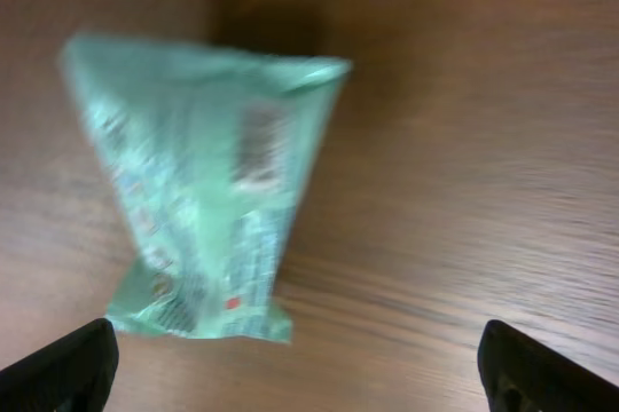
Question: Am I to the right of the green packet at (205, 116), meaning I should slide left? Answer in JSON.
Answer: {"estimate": true}

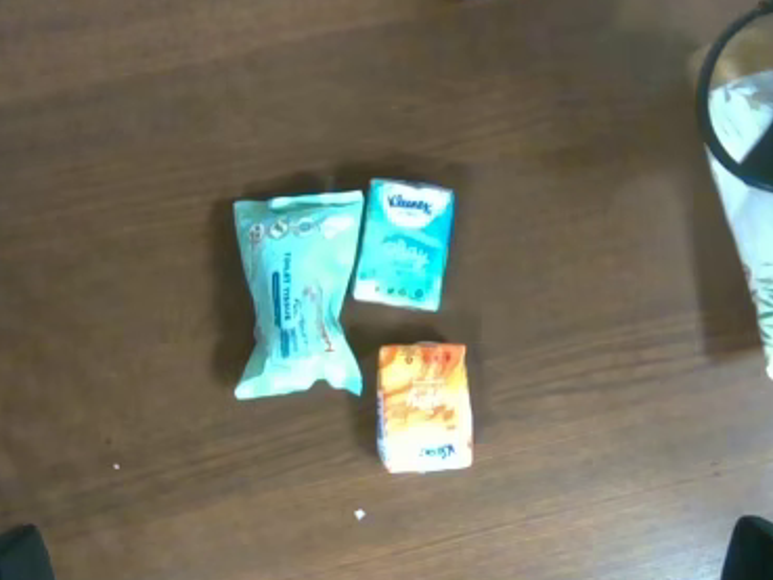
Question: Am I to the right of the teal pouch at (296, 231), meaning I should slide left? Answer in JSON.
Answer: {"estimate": true}

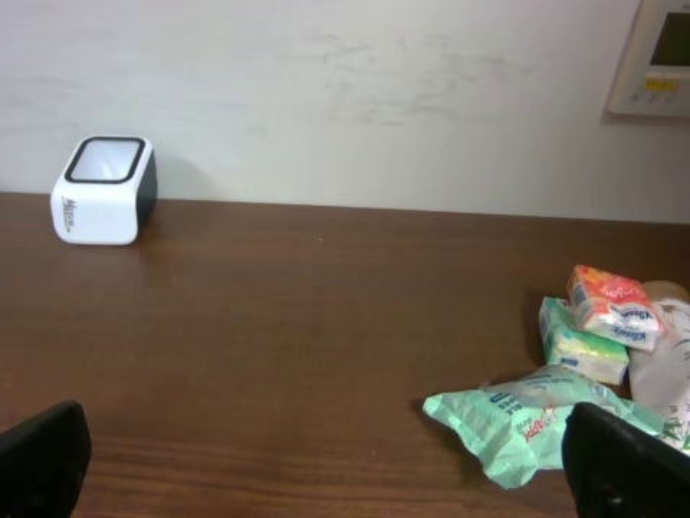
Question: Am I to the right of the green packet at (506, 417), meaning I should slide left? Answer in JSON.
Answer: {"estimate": false}

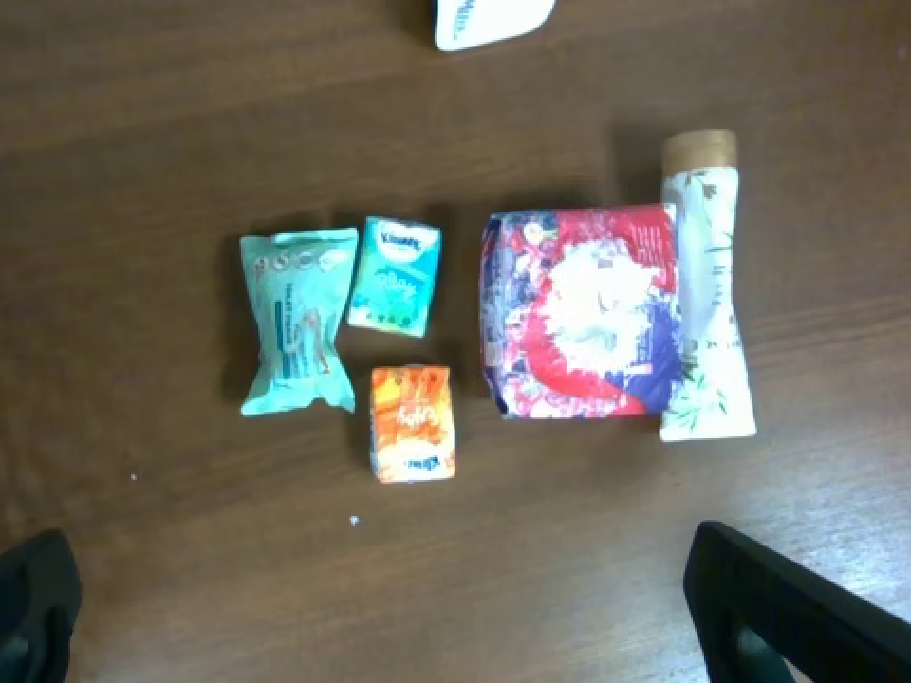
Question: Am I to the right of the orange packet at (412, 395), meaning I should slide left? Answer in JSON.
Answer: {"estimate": false}

